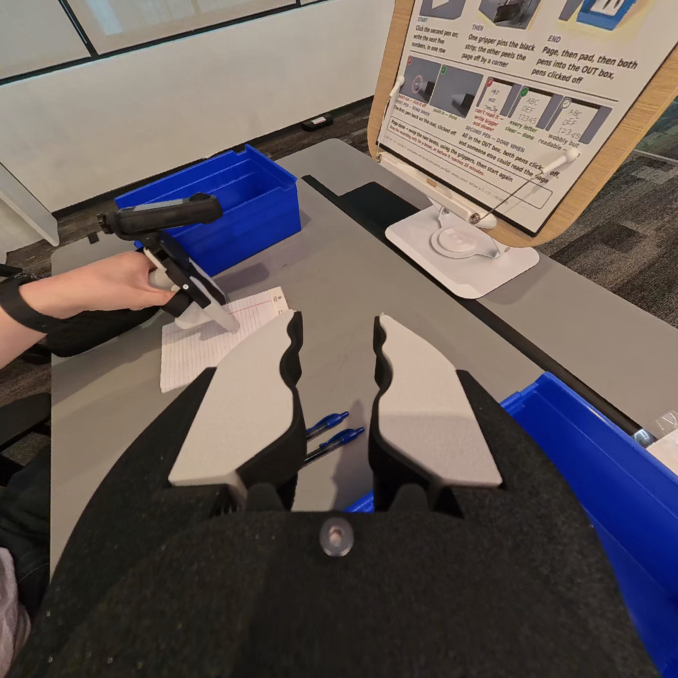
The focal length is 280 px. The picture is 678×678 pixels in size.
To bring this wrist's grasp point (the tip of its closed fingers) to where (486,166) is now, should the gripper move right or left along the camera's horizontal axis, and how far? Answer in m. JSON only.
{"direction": "right", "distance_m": 0.161}

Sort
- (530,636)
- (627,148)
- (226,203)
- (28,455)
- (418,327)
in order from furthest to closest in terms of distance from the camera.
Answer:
(28,455) → (226,203) → (418,327) → (627,148) → (530,636)

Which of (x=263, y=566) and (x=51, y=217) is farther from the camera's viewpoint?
(x=51, y=217)

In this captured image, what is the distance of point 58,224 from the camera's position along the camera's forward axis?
220.1cm

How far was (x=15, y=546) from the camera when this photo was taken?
398mm

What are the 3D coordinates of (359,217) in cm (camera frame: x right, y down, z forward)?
(4.2, -24.7, 58.0)

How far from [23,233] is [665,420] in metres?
3.251

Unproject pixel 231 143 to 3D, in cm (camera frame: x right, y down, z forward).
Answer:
(-97.0, -175.7, 255.6)

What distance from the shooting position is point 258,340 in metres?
0.104

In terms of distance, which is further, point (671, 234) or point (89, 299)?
point (671, 234)

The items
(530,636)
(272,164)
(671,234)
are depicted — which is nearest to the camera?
(530,636)

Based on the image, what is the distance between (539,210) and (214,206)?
14.03 inches

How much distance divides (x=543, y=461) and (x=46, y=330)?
0.473m

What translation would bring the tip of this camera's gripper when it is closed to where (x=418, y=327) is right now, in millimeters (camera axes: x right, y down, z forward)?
(116, -7, 270)

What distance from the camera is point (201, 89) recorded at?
7.293 feet

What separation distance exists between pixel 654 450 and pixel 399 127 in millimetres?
482

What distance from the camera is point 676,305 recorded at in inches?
46.85

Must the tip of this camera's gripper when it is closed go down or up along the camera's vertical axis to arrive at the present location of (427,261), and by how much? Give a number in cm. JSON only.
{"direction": "up", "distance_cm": 12.0}

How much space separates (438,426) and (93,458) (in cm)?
45.4

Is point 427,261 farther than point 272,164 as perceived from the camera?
No

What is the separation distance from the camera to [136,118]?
2129mm

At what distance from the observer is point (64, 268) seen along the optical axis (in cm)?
59.6

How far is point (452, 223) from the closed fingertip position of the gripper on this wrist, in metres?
0.479

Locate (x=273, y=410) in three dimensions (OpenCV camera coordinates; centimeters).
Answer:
(-1.8, 1.9, 7.7)

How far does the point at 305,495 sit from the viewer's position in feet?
1.004

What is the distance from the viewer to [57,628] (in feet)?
0.136

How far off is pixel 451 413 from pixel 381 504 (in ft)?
0.851
